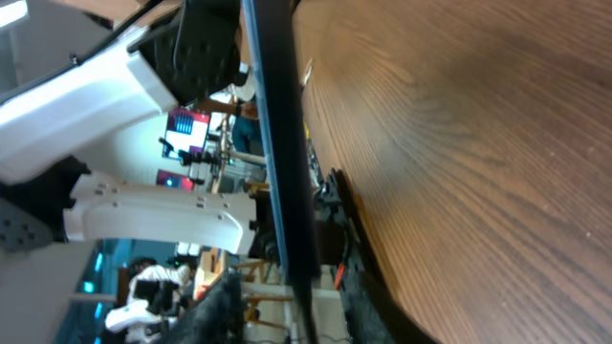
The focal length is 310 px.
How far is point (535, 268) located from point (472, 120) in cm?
15.2

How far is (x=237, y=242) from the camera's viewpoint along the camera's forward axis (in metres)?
0.37

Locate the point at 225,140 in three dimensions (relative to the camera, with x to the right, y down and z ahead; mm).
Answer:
(-638, -242, 2546)

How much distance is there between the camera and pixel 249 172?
272.1cm

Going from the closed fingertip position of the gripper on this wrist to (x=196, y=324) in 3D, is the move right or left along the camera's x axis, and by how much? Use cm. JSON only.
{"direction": "left", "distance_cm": 2.1}

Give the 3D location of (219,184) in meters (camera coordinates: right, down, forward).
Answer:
(-0.650, 0.113, 2.418)

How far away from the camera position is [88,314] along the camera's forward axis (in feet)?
12.02

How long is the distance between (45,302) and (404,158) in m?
4.54

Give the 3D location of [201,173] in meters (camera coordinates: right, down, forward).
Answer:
(-0.810, 0.024, 2.473)

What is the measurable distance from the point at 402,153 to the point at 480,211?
14.3cm

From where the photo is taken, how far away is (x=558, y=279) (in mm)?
219

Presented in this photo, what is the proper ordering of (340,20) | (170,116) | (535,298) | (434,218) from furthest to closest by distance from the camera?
(170,116) → (340,20) → (434,218) → (535,298)

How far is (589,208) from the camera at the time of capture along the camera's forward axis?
21.2cm

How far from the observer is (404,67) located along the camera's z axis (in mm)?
451

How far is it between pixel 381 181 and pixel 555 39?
9.64 inches

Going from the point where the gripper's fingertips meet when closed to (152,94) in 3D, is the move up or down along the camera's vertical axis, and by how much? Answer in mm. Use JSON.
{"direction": "up", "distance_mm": 94}

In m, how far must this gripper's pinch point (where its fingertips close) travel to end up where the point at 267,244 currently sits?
0.29

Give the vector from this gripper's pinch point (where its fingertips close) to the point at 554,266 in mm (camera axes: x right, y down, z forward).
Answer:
(183, 35, 129)

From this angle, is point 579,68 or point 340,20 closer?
point 579,68

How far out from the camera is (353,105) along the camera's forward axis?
1.886ft

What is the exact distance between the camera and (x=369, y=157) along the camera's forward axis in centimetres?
48.6

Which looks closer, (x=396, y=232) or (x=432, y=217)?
(x=432, y=217)

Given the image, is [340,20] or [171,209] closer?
[171,209]

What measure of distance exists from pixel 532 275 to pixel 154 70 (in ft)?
1.06

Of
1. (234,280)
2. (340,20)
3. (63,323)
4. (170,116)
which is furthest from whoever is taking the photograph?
(63,323)

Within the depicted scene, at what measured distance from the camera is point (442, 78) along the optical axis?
0.37 meters

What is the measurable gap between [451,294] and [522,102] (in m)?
0.19
